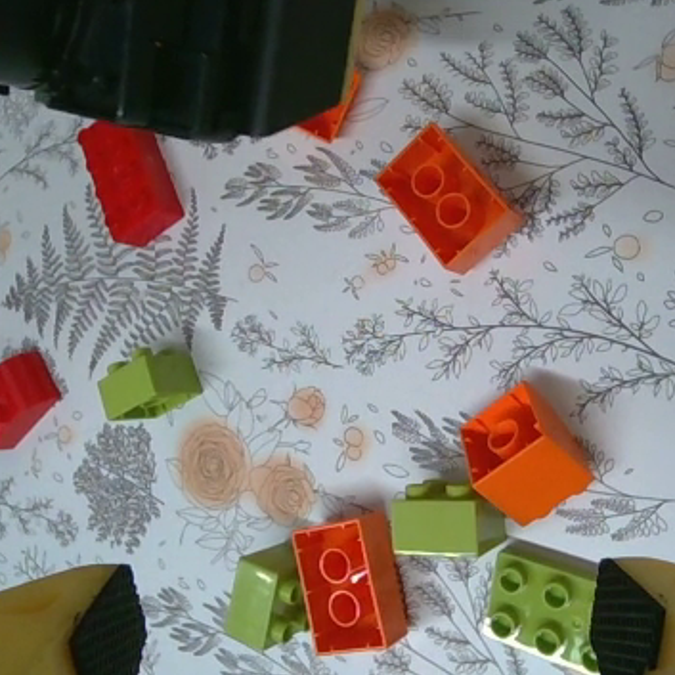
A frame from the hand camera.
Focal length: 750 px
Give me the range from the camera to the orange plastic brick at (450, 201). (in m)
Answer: About 0.276 m
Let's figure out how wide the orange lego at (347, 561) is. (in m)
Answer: About 0.037 m
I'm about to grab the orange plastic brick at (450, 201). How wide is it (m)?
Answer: About 0.031 m
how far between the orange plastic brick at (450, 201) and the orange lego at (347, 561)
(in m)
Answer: About 0.141 m
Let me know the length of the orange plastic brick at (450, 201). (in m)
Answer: About 0.051 m
